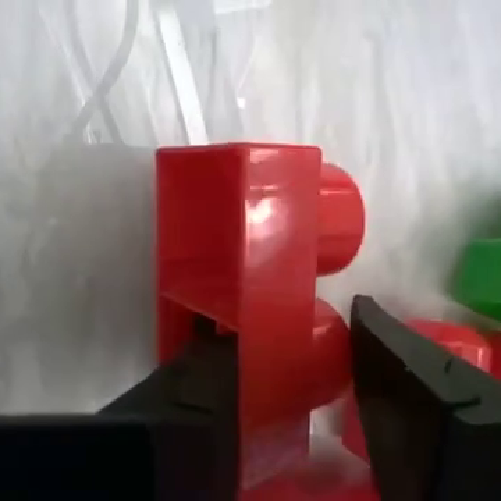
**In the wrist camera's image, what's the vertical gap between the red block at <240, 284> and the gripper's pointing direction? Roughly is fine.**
A correction of 24 mm up.

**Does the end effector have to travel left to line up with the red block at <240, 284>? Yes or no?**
yes

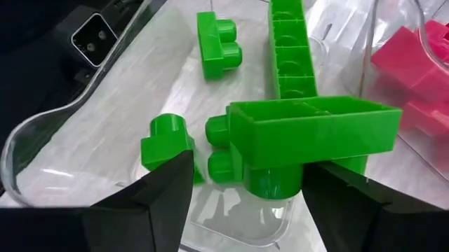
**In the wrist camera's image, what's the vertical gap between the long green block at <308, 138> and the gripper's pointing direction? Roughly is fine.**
A correction of 23 mm up.

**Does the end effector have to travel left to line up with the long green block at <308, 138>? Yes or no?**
no

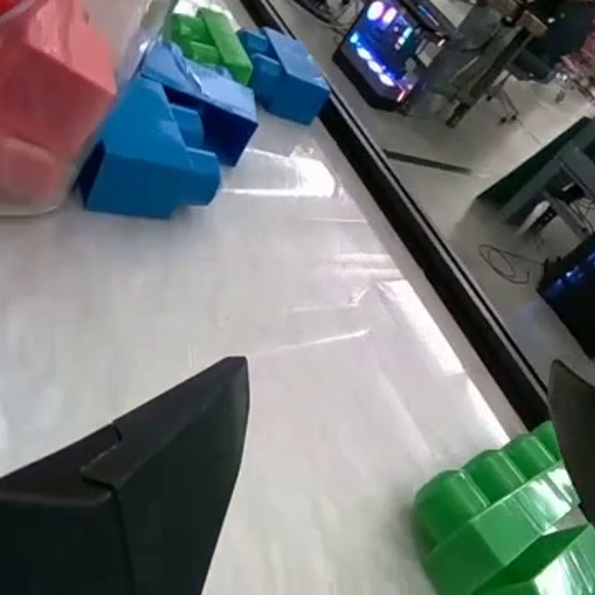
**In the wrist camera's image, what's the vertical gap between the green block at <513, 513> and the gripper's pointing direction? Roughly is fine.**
A correction of 99 mm down.

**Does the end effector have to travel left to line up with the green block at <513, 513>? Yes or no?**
no

